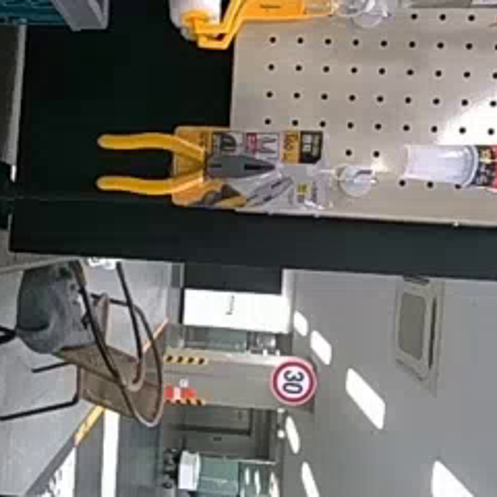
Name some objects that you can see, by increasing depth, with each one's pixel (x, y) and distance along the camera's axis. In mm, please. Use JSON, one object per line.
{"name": "yellow handled pliers", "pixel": [208, 166], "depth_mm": 394}
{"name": "round speed limit sign", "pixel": [295, 382], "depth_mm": 5520}

